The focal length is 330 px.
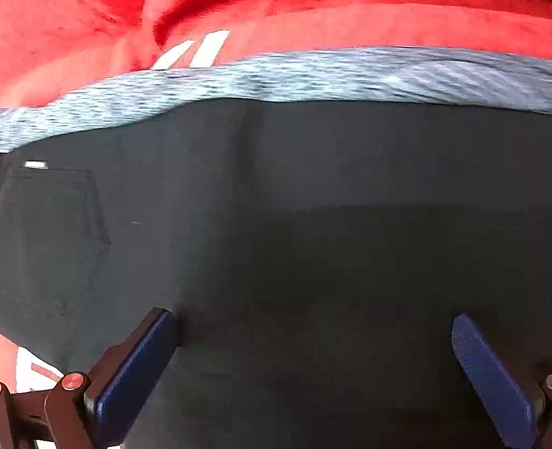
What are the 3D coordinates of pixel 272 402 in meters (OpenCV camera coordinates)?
(-0.003, 0.070, 0.118)

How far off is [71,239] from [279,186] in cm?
13.3

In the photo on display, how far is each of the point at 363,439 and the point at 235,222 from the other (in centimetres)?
10.5

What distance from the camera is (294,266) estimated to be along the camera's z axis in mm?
134

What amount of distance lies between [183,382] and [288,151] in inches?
4.44

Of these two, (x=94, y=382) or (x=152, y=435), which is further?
(x=152, y=435)

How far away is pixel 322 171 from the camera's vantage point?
14.1 cm

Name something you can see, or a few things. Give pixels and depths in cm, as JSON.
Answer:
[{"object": "pants", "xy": [337, 224], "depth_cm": 13.4}]

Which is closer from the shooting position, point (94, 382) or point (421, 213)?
point (94, 382)

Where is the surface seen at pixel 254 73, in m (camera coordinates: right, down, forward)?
(-0.012, -0.072, 0.147)

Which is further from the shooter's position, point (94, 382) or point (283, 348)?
point (283, 348)

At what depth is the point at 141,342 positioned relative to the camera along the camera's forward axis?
96 millimetres

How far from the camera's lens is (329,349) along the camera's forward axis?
0.121m

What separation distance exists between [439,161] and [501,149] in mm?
32

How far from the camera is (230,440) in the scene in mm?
115

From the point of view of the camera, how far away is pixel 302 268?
13.3 centimetres

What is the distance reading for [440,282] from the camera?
0.384ft

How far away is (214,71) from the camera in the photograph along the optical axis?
0.153m
